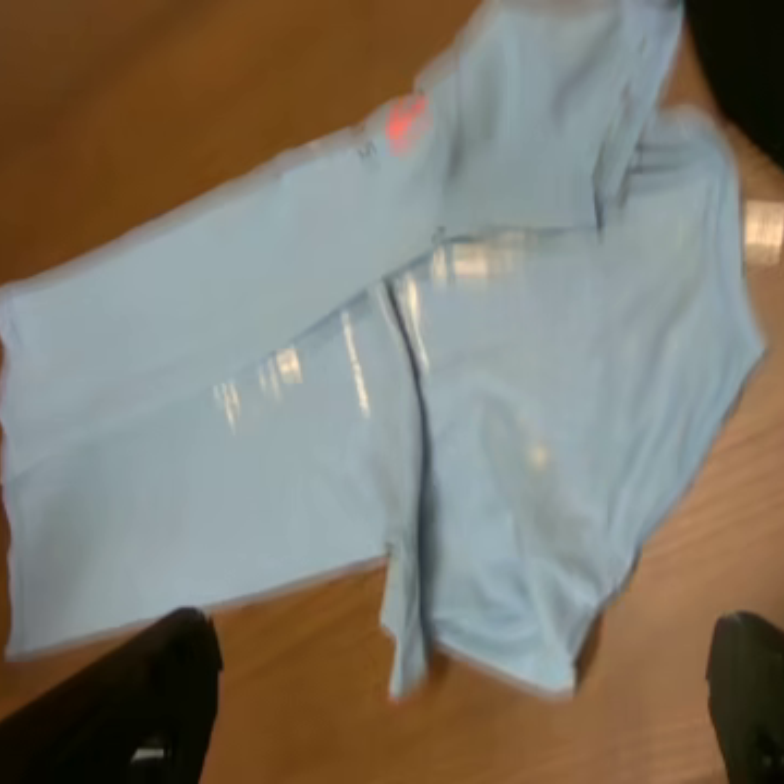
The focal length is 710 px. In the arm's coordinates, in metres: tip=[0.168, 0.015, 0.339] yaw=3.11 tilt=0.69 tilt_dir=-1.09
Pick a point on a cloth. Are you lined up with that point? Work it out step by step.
Cloth: at (460, 434)
Spot straight below the gripper: (686, 535)
Offset right in the image ≈ -0.146 m
Offset up in the image ≈ 0.065 m
Image right, in the arm's axes = (cos(yaw), sin(yaw)) = (cos(3.11), sin(3.11)) = (-1.000, 0.032)
Image up, in the arm's axes = (-sin(yaw), cos(yaw)) = (-0.032, -1.000)
Move = offset right × image right + offset up × image up = -0.146 × (-1.000, 0.032) + 0.065 × (-0.032, -1.000) = (0.144, -0.070) m
Target = tip + move = (0.168, 0.015) + (0.144, -0.070) = (0.312, -0.055) m
Length of the move = √(0.144² + (-0.070)²) = 0.160 m
Lined up (within 0.02 m)? 0.160 ≥ 0.02, so no
